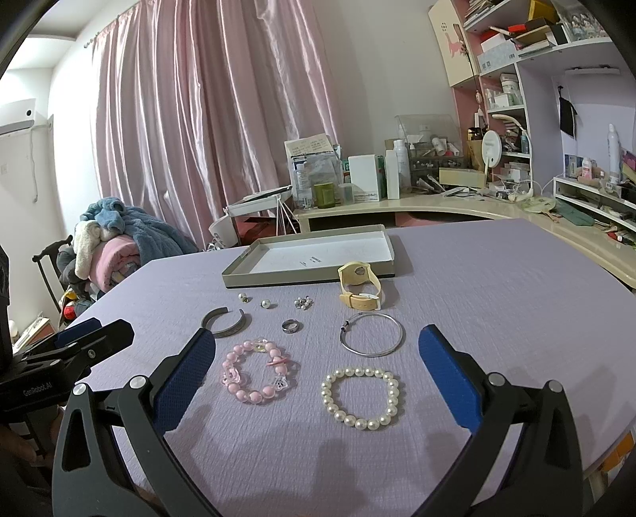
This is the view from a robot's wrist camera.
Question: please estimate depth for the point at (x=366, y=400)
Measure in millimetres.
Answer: The depth is 182 millimetres.

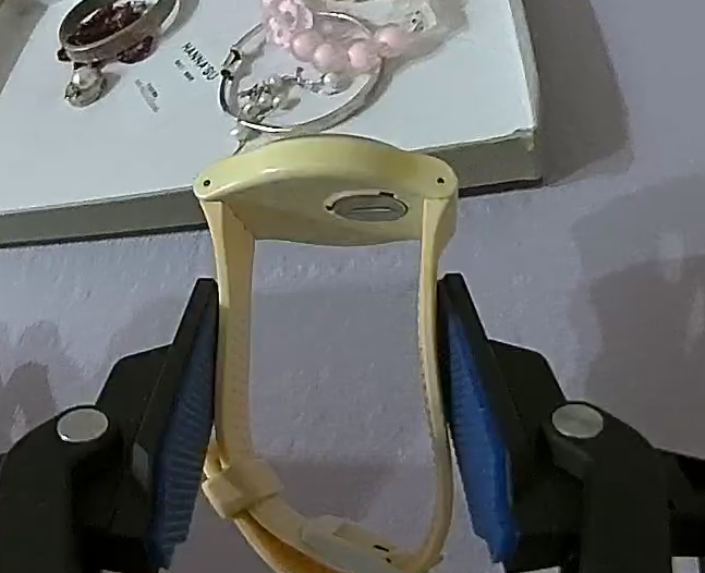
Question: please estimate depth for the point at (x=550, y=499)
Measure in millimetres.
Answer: The depth is 75 millimetres.

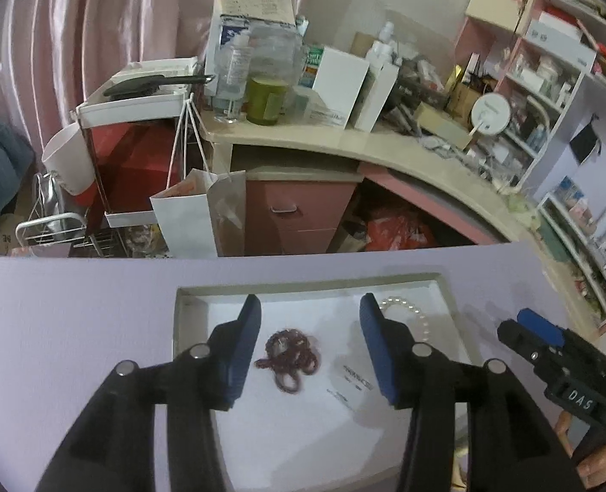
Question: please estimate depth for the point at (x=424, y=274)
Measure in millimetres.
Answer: The depth is 292 millimetres.

